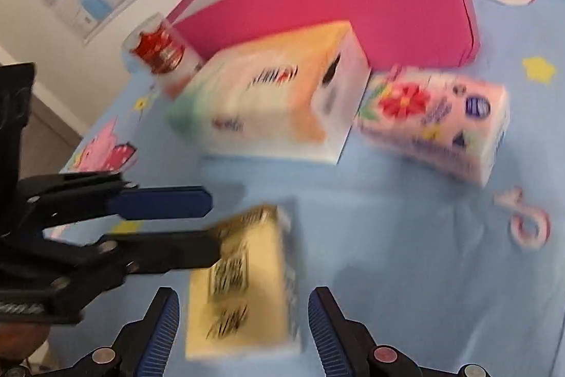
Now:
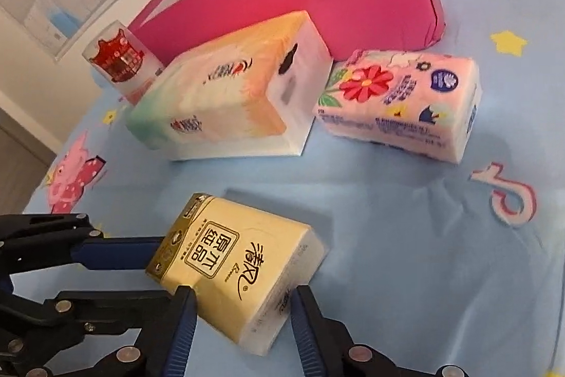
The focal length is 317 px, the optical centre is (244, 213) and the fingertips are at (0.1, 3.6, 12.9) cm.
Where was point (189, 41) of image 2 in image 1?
[229, 39]
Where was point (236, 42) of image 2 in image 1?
[279, 47]
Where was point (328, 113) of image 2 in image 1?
[367, 127]
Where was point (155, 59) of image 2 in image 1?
[195, 55]
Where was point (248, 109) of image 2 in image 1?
[292, 117]
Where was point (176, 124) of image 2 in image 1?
[218, 123]
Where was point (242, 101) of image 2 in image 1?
[286, 108]
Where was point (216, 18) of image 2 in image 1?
[257, 19]
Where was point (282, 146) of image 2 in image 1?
[319, 153]
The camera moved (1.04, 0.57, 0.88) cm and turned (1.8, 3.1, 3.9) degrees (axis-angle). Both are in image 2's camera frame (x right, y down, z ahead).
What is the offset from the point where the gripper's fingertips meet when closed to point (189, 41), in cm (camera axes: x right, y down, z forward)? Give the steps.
Same point in image 1: (229, 39)
Lens distortion: too large to triangulate
Depth ≈ 23.2 cm
Right of the camera ≈ -4.6 cm
Down from the camera ≈ -14.2 cm
Offset = (right, down, depth) - fingertips = (-4.6, -14.2, 23.2) - (0.1, 3.6, 12.9) = (-4.7, -17.8, 10.3) cm
Between the fingers? no
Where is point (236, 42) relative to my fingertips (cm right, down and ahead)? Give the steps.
Same point in image 1: (279, 47)
Lens distortion: significant, but it mostly cancels in the depth
Without the rotation = (279, 47) rotated by (-1.8, -3.1, -3.9) degrees = (251, 59)
Parallax in y = 59 - 42 = 17 px
Pixels from centre = 59 - 213 = -154 px
Depth = (focal length * move down - pixels from centre * move ahead) / parallax = (317 * 0.57 - (-154) * 0.88) / 17 = (180.69 - (-135.52)) / 17 = 316.21 / 17 = 18.6 cm
Right of the camera ≈ -0.6 cm
Down from the camera ≈ -11.1 cm
Offset = (right, down, depth) - fingertips = (-0.6, -11.1, 18.6) - (0.1, 3.6, 12.9) = (-0.7, -14.7, 5.7) cm
Between the fingers? no
